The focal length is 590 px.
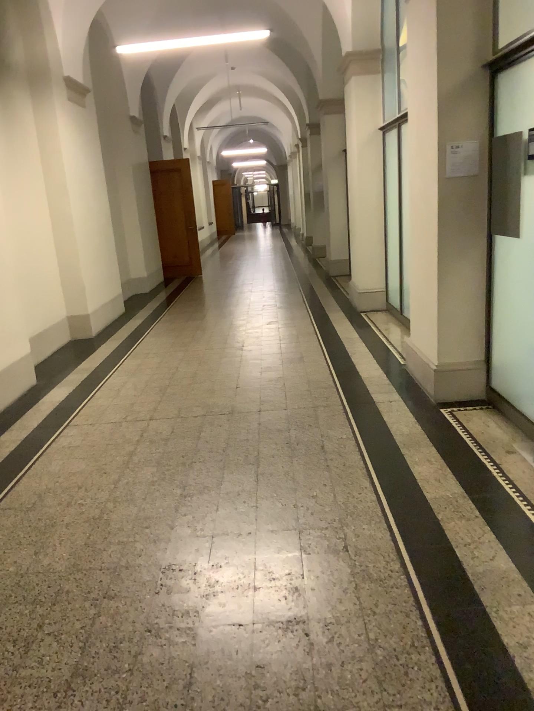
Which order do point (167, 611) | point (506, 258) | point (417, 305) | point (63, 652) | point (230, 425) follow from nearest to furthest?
point (63, 652) → point (167, 611) → point (506, 258) → point (230, 425) → point (417, 305)

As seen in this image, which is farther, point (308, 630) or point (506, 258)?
point (506, 258)

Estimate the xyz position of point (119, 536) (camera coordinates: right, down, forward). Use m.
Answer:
(-0.70, 0.86, 2.79)

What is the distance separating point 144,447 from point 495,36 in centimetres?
346

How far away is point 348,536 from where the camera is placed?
266 centimetres

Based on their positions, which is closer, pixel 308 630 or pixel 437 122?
pixel 308 630

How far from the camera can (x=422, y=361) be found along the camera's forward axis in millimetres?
4387

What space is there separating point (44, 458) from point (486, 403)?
2980mm

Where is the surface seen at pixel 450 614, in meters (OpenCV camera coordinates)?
(0.65, 0.93, 2.12)

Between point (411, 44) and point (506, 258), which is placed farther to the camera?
point (411, 44)

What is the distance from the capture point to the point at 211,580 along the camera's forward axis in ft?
7.94

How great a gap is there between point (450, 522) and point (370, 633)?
82cm

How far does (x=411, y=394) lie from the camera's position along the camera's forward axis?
439 cm

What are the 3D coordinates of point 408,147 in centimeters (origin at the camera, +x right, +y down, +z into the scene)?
(105, -154, 441)

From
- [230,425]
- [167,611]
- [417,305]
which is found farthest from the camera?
[417,305]

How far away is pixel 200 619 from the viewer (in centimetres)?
220

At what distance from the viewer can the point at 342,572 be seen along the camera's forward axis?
94.7 inches

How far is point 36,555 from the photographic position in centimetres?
269

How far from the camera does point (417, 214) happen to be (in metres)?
4.32

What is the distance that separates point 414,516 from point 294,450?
1.01m

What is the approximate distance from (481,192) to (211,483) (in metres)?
2.52

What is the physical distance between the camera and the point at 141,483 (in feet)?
10.8

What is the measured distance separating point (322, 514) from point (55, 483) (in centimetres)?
156
